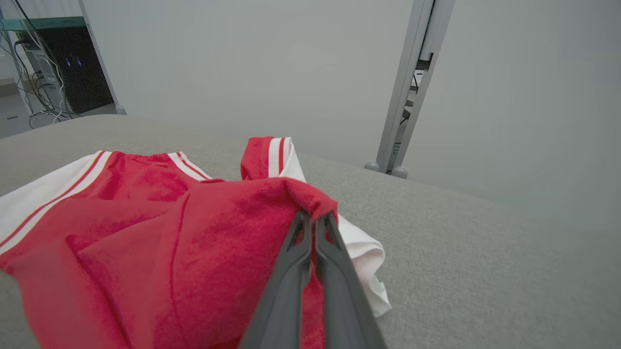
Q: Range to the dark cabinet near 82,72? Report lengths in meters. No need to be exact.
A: 1.25 m
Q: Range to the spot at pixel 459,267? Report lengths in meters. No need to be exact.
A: 0.21 m
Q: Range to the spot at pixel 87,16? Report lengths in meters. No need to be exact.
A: 0.71 m
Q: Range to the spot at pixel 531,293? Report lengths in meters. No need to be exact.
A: 0.19 m
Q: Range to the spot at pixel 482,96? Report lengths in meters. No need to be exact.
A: 0.47 m
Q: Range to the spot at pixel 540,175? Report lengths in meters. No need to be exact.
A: 0.50 m
